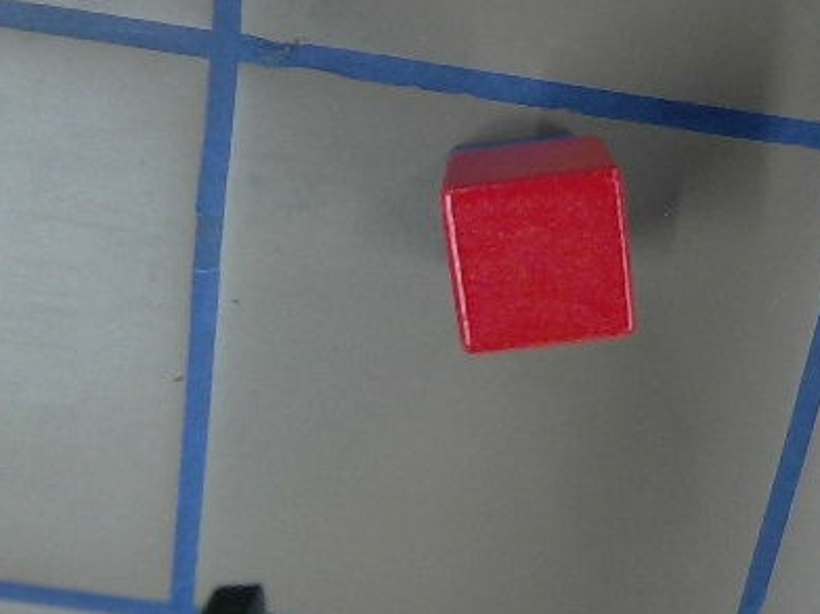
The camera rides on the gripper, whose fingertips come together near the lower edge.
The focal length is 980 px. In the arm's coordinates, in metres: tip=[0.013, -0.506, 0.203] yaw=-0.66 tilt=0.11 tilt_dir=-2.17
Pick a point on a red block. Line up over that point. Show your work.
Red block: at (533, 208)
Where the gripper would land: (512, 279)
Gap right in the image: about 0.003 m
Gap up in the image: about 0.045 m
Image right, in the arm's axes = (cos(yaw), sin(yaw)) = (cos(-0.66), sin(-0.66)) = (0.790, -0.613)
Image up, in the arm's axes = (-sin(yaw), cos(yaw)) = (0.613, 0.790)
Move = gap right * image right + gap up * image up = 0.003 * (0.790, -0.613) + 0.045 * (0.613, 0.790) = (0.030, 0.034) m
New position = tip + move = (0.013, -0.506) + (0.030, 0.034) = (0.043, -0.472) m
Distance to move = sqrt(0.030^2 + 0.034^2) = 0.045 m
Lined up to begin with (within 0.02 m)? 0.045 >= 0.02, so no
